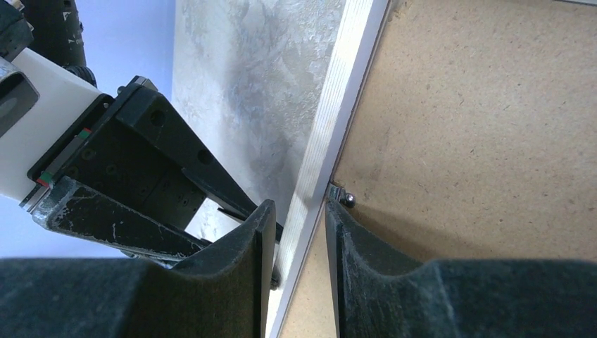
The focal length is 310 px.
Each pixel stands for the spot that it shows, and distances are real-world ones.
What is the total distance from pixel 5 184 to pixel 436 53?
0.17 metres

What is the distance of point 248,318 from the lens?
3.02 inches

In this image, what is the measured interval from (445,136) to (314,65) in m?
0.09

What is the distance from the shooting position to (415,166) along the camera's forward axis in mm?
115

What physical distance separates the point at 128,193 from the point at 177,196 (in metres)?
0.03

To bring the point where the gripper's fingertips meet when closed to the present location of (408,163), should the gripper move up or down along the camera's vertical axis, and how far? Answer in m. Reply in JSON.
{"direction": "up", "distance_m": 0.019}

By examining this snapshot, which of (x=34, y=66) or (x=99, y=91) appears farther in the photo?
(x=99, y=91)

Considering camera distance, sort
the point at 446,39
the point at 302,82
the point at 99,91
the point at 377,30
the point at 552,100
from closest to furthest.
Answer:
the point at 552,100
the point at 446,39
the point at 377,30
the point at 99,91
the point at 302,82

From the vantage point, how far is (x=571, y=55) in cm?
7.6

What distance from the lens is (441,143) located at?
10.6 cm

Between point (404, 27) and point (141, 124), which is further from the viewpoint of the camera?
point (141, 124)

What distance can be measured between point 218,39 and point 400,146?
0.737 feet

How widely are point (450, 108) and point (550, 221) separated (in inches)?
1.74

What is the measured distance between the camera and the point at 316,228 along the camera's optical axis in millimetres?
167

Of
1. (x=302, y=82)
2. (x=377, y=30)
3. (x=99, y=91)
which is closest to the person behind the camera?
(x=377, y=30)

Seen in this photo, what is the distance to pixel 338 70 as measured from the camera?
130mm

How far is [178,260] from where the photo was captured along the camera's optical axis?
15.9 centimetres

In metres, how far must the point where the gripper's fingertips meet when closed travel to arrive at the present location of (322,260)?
0.04

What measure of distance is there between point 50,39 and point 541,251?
0.789 ft

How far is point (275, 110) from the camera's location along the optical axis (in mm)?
209

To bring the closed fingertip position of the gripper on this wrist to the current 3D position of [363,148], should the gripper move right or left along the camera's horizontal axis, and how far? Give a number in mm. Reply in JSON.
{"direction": "right", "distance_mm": 28}

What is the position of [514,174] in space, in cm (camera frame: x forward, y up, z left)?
(8.9, 0.0, -6.2)

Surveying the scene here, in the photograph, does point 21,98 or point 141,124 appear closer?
point 21,98

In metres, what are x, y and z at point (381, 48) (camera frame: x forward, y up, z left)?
(0.121, 0.050, -0.031)

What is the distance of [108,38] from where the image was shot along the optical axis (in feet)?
1.29

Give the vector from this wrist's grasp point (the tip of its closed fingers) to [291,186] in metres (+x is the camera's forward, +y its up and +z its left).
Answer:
(0.052, 0.007, 0.007)

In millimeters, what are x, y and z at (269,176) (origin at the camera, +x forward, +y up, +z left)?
(225, -2, 25)
